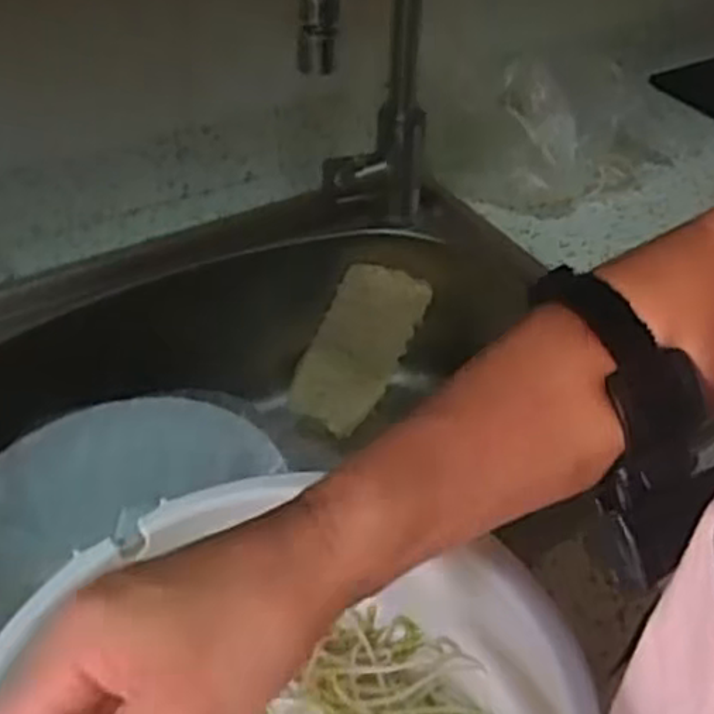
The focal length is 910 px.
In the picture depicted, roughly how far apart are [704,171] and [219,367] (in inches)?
21.07

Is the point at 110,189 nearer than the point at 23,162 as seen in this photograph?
No

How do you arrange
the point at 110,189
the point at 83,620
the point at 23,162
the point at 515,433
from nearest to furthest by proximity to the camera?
the point at 83,620 < the point at 515,433 < the point at 23,162 < the point at 110,189

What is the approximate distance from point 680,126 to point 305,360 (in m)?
0.491

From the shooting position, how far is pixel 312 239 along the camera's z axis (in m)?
0.845

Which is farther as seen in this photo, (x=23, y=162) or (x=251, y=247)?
(x=251, y=247)

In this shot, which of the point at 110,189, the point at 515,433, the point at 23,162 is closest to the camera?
the point at 515,433

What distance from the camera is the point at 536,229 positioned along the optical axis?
2.733ft

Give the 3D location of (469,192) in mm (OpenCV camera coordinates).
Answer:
(110, -161, 862)

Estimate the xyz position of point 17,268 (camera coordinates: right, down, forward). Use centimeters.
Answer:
(-26.9, -7.6, 76.9)

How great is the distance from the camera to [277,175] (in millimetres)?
859

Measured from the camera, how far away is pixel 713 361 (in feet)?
1.123

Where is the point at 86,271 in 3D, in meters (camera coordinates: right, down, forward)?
(-0.219, -0.075, 0.780)

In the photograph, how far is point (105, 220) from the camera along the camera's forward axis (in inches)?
32.26

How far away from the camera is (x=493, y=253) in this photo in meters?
0.838

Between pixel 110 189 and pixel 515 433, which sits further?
pixel 110 189

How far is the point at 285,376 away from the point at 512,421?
59.3cm

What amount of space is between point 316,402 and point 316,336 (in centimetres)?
6.4

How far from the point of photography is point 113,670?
0.288 metres

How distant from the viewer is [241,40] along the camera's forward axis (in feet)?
2.835

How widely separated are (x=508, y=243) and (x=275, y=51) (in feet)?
0.998

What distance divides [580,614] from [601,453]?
9.23 inches

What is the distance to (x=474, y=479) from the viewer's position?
0.324m
